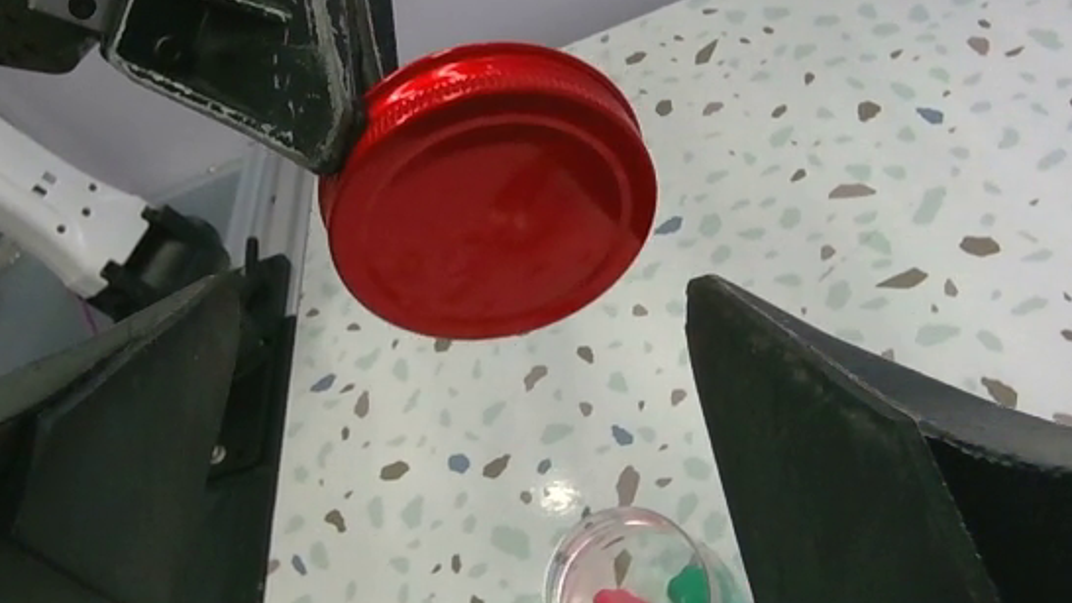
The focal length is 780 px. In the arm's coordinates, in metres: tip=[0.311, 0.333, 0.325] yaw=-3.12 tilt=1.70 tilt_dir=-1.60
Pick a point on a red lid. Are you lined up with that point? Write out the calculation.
Red lid: at (491, 189)
Where the gripper would land if it went straight down: (459, 293)
Offset right in the picture ≈ 0.014 m
Offset up in the picture ≈ 0.005 m
Picture right, in the arm's axes = (cos(yaw), sin(yaw)) = (cos(-3.12), sin(-3.12)) = (-1.000, -0.022)
Picture up, in the arm's axes = (-sin(yaw), cos(yaw)) = (0.022, -1.000)
Move = offset right * picture right + offset up * picture up = 0.014 * (-1.000, -0.022) + 0.005 * (0.022, -1.000) = (-0.014, -0.005) m
Target = tip + move = (0.311, 0.333) + (-0.014, -0.005) = (0.297, 0.328) m
Distance to move = sqrt((-0.014)^2 + (-0.005)^2) = 0.015 m
Lined up (within 0.02 m)? 0.015 < 0.02, so yes
